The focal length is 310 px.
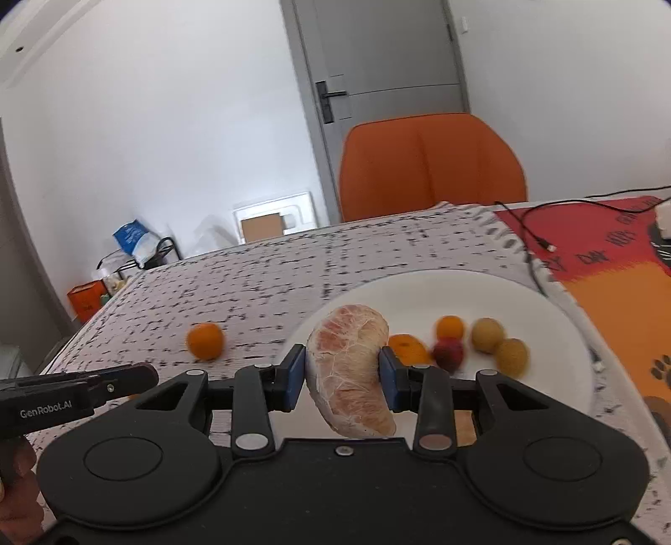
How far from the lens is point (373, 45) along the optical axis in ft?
4.20

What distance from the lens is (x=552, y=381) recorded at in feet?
0.50

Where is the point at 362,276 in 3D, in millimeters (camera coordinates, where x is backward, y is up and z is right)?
(-350, 0, 19)

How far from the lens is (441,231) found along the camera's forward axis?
1.333 ft

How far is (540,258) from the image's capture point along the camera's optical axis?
0.32m

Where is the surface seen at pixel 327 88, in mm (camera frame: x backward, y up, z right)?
(-1395, 965, -89)

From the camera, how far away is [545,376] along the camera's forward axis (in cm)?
16.1

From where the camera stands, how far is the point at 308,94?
1.41m

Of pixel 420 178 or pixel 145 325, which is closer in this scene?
pixel 145 325

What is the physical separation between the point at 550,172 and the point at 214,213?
1.72 metres

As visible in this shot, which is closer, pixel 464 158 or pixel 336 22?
pixel 464 158

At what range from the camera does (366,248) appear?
0.41 metres

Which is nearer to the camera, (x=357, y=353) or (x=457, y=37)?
(x=357, y=353)

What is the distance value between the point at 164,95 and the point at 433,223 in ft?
5.81

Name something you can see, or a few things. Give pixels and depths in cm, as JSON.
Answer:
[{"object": "red fruit", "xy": [447, 355], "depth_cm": 19.2}, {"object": "white plate", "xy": [545, 301], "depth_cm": 19.2}, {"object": "red-orange mat", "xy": [608, 268], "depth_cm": 26.8}, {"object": "peeled pomelo segment", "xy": [349, 368], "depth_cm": 12.0}, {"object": "orange", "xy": [205, 340], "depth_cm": 26.3}]

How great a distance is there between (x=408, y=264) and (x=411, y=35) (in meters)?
1.55

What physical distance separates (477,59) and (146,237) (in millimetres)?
2098

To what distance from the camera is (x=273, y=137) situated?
153.0 centimetres
